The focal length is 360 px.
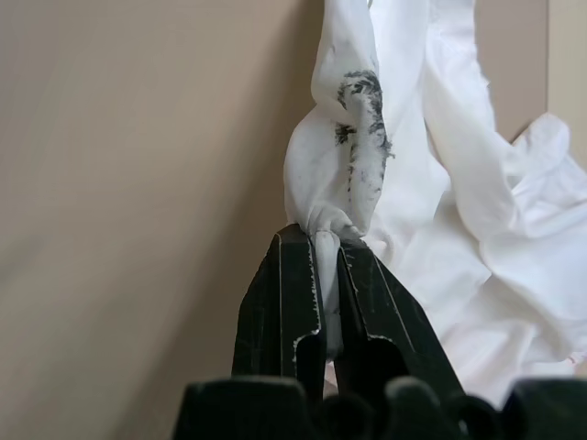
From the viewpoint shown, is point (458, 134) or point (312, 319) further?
point (458, 134)

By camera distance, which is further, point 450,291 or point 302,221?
point 450,291

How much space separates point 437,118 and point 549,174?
11.1 centimetres

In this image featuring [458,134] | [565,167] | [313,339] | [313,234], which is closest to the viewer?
[313,339]

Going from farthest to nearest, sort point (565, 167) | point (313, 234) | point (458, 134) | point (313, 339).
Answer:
point (565, 167) > point (458, 134) > point (313, 234) > point (313, 339)

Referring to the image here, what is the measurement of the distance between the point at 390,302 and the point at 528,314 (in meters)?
0.197

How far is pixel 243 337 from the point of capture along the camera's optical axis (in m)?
0.061

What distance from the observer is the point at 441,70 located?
186 mm

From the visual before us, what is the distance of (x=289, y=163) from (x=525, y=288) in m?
0.186

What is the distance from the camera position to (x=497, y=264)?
0.663 ft

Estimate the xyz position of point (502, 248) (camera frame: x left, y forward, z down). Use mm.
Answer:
(-120, 204, 19)

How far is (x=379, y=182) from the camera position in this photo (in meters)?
0.081

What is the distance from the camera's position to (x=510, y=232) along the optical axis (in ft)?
0.663

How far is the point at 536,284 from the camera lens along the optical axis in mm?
213

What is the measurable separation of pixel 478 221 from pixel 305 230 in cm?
14.6

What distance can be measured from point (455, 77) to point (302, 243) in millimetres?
163

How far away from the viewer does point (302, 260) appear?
0.233ft

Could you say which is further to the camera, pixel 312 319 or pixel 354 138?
pixel 354 138

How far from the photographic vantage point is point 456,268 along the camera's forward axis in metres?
0.190

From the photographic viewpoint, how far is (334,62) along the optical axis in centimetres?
8.8

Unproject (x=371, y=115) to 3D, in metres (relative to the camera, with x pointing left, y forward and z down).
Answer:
(-0.018, 0.079, -0.022)

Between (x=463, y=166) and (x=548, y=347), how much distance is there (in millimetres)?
130

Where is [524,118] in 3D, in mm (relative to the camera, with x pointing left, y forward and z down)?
(-191, 295, -79)
